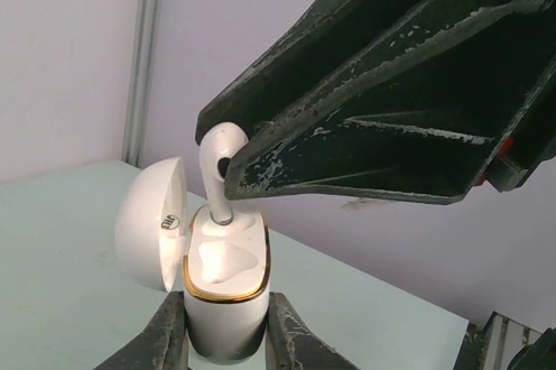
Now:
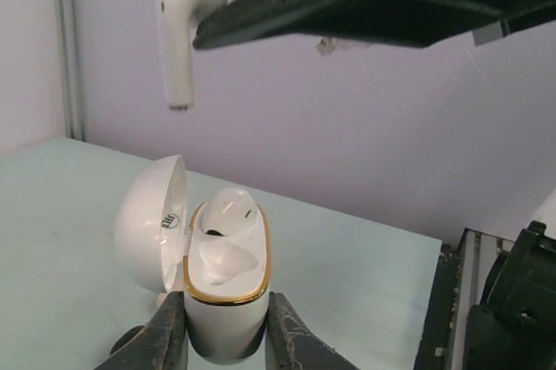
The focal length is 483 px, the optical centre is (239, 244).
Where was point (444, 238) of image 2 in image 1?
[471, 318]
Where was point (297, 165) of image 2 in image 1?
[336, 222]
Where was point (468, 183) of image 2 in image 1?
[500, 268]
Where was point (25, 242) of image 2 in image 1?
[73, 258]
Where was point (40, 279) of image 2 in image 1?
[84, 297]
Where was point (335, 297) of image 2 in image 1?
[357, 361]
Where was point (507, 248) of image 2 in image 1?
[531, 340]
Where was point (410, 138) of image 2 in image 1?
[450, 216]
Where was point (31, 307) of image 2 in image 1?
[73, 323]
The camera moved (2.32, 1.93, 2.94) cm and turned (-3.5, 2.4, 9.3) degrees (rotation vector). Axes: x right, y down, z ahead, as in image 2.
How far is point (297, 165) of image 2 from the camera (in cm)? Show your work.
Match in image 1: (336, 222)
Lens distortion: small
Corrected for the turn = (336, 222) rotated by (3.5, -2.4, -9.3) degrees = (308, 179)
Shift in y = 179 − 165 = 14 px
Pixels from centre = 179 − 244 = -65 px
Depth = (focal length × move down − pixels from centre × move ahead) / shift = (483 × 1.93 − (-65) × 2.94) / 14 = (932.19 − (-191.1)) / 14 = 1123.29 / 14 = 80.2 cm
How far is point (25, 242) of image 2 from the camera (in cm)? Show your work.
Match in image 1: (73, 258)
Lens distortion: small
Corrected for the turn = (73, 258) rotated by (3.5, -2.4, -9.3) degrees = (53, 257)
Shift in x = 53 − 25 = 28 px
Pixels from centre = 53 − 239 = -186 px
Depth = (focal length × move right − pixels from centre × move ahead) / shift = (483 × 2.32 − (-186) × 2.94) / 28 = (1120.56 − (-546.84)) / 28 = 1667.4 / 28 = 59.6 cm
